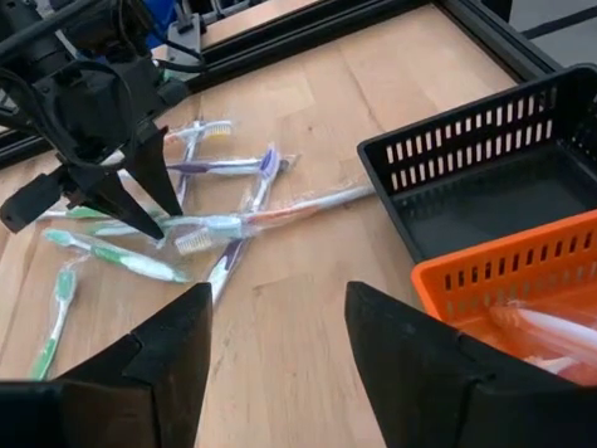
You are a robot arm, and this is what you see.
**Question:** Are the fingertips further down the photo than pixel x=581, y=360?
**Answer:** No.

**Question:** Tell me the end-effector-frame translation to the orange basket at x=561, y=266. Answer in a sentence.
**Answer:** Shift 162 mm to the right, 38 mm down and 99 mm forward.

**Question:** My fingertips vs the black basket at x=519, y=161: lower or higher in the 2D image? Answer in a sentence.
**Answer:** In the 2D image, the fingertips appear lower than the black basket at x=519, y=161.

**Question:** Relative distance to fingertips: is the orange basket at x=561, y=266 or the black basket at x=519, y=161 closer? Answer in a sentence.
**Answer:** The orange basket is the nearer one.

